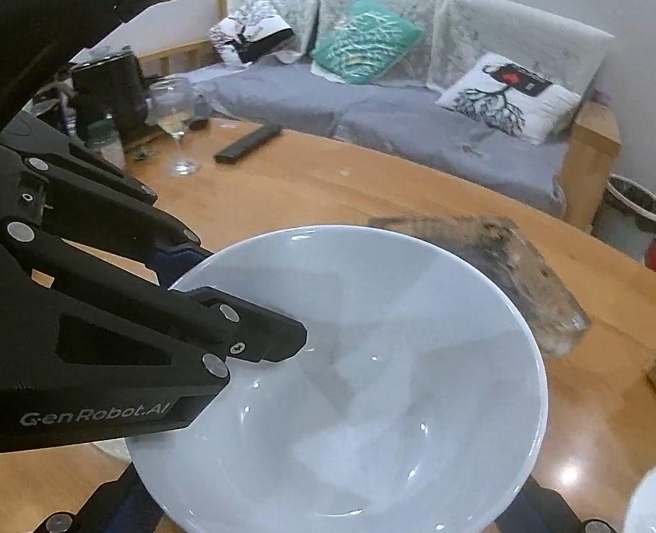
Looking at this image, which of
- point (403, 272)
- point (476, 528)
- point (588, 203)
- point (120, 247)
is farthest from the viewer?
point (588, 203)

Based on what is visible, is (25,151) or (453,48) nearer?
(25,151)

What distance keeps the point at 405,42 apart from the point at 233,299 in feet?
5.297

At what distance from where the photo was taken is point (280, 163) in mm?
557

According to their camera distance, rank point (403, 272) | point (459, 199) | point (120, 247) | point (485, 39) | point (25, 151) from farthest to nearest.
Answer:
1. point (485, 39)
2. point (459, 199)
3. point (403, 272)
4. point (120, 247)
5. point (25, 151)

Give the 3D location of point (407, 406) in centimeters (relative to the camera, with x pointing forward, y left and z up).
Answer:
(14.1, -3.1, -5.3)

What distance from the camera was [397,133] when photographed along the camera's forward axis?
103.6cm

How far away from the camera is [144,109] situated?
62.8cm

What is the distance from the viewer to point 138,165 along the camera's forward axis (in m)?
0.580

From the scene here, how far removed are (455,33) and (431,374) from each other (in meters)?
1.622

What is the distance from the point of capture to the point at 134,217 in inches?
4.95

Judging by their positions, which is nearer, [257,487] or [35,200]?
[35,200]

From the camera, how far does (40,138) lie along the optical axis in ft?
0.342

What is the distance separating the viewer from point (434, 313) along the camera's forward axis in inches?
5.73

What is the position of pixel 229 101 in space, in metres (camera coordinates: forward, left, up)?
(1.352, 0.360, 0.631)

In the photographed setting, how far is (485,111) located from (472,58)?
355 mm

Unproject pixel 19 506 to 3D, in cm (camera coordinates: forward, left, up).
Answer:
(17.1, 22.0, -15.4)

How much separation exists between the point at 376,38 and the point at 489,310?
1.620 m

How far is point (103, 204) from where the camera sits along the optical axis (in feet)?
0.377

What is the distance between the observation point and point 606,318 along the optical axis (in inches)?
13.16

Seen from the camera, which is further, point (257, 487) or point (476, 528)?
point (257, 487)

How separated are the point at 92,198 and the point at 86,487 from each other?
0.203 meters

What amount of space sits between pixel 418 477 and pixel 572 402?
8.60 inches
